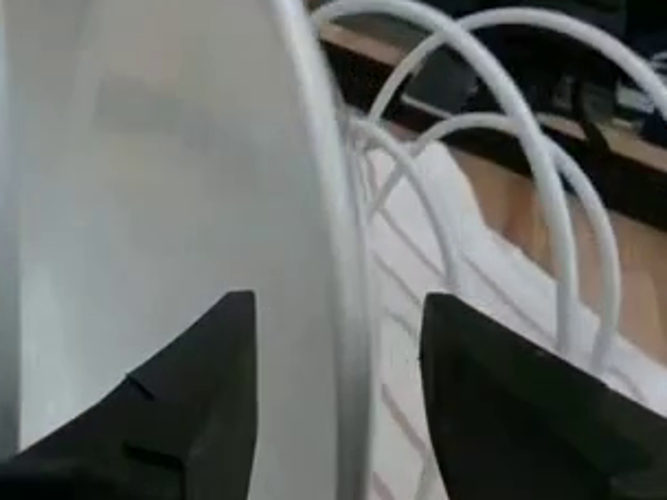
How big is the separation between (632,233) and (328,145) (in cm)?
51.4

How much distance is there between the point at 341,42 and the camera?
0.70m

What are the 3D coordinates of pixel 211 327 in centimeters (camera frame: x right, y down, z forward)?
(-1.6, 1.0, 9.1)

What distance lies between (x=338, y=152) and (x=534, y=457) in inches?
1.96

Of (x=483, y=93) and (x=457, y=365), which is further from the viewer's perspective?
(x=483, y=93)

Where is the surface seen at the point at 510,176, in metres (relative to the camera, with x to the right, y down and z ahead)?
(0.137, -0.059, 0.577)

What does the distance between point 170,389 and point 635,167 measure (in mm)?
601

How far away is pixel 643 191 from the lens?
1.917ft

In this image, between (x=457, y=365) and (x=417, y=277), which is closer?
(x=457, y=365)

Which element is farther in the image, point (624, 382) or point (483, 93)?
point (483, 93)

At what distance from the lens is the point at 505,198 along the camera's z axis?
546mm

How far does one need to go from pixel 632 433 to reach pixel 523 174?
53.9 cm

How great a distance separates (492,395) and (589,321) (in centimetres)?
38.3

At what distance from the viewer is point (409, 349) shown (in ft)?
1.23

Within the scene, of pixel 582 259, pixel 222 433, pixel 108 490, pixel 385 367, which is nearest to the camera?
pixel 108 490

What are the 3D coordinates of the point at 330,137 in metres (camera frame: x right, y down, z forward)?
(-0.001, -0.016, 0.103)

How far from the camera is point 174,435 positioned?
0.06 metres

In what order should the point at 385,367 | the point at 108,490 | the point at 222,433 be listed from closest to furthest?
1. the point at 108,490
2. the point at 222,433
3. the point at 385,367

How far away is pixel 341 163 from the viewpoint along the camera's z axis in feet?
0.34

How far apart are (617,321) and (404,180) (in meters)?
0.16

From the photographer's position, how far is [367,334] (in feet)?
0.34

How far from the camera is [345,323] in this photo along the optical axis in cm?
10.2

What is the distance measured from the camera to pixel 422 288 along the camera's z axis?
422mm
